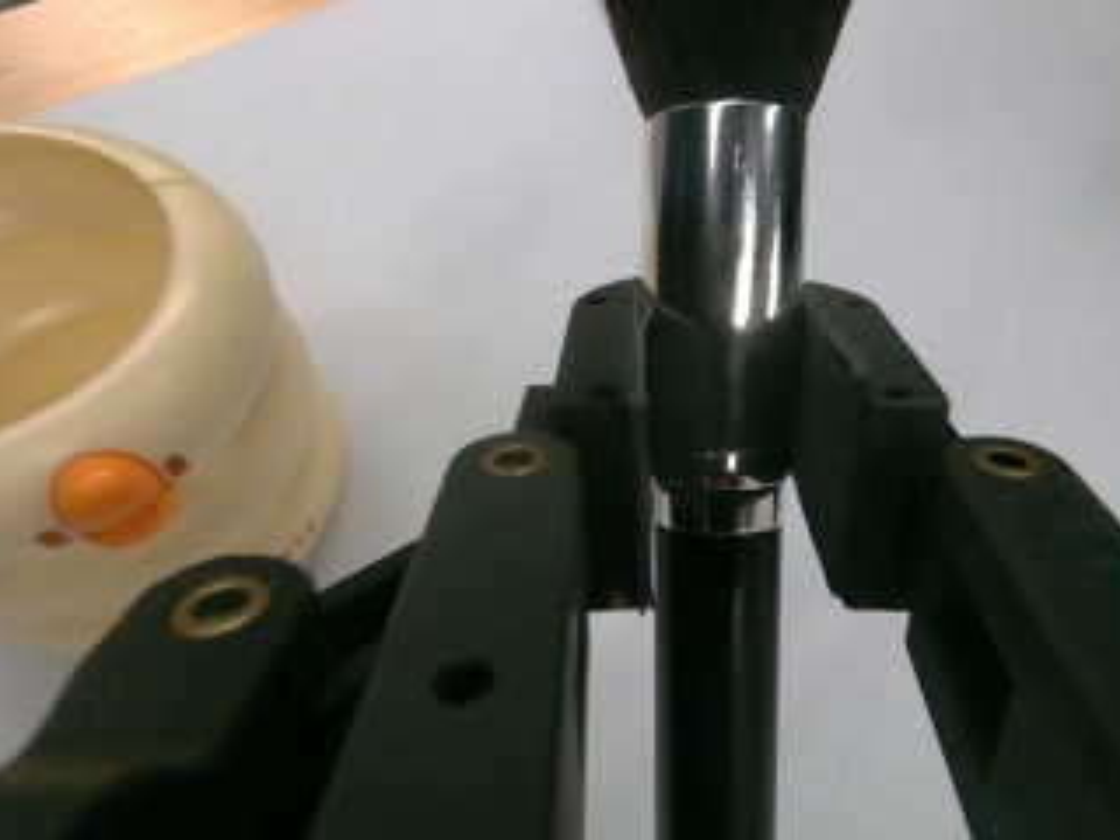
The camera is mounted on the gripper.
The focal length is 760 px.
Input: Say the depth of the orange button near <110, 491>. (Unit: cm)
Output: about 13.4 cm
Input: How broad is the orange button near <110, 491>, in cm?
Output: about 1.8 cm
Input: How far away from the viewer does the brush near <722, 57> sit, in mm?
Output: about 94 mm
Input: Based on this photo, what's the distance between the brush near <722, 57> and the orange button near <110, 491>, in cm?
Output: about 12.8 cm
